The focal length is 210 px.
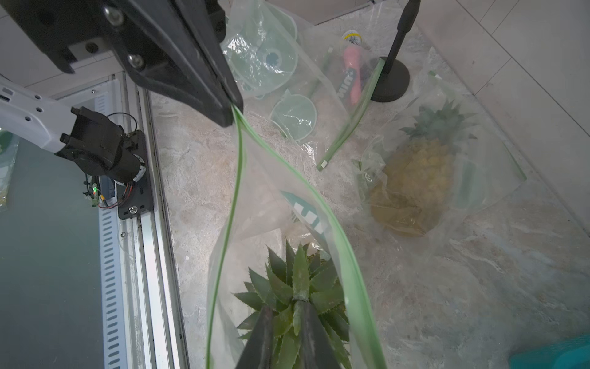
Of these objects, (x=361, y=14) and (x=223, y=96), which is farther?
(x=361, y=14)

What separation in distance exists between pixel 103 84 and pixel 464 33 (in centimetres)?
91.3

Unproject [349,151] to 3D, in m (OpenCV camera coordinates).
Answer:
(0.139, -0.090, 0.452)

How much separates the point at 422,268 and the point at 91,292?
0.626 m

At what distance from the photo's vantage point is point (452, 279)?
0.354m

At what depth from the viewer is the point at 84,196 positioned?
47.2cm

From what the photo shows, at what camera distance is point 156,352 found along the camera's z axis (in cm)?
36.0

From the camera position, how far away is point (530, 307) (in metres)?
0.332

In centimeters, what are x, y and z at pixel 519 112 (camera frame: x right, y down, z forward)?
(44.4, -14.8, 39.3)

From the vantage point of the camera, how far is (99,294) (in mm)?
401

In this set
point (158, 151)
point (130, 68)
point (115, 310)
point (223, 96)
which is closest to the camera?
point (223, 96)

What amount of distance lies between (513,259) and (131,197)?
742 millimetres

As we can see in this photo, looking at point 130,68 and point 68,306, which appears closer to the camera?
point 130,68

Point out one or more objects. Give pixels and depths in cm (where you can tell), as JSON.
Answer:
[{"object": "pineapple", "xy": [296, 281]}, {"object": "microphone stand", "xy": [391, 80], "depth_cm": 48.2}]

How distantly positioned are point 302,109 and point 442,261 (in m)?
0.405

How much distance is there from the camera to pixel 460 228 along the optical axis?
1.250ft

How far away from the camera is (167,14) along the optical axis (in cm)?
8.8

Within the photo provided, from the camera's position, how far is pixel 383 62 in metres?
0.454
